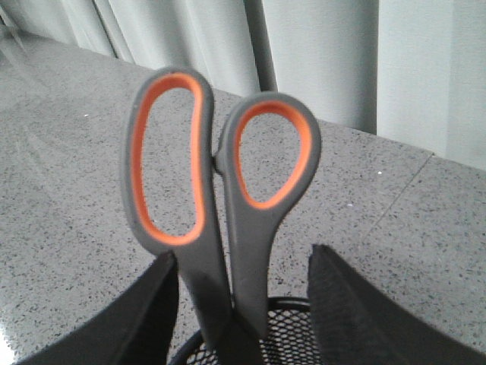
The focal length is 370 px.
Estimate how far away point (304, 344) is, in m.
0.15
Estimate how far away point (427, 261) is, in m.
0.26
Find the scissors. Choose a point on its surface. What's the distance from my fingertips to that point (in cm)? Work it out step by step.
Where the fingertips would meet: at (248, 275), depth ≈ 11.7 cm
Scissors: at (235, 318), depth ≈ 13.2 cm
Ahead = object depth - fingertip depth = 13.2 - 11.7 = 1.5 cm
Right of the fingertips ≈ -0.4 cm
Down from the fingertips ≈ 1.9 cm
Total distance = √(ahead² + right² + down²) = √(1.5² + (-0.4)² + 1.9²) = 2.5 cm
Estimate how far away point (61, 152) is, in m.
0.45
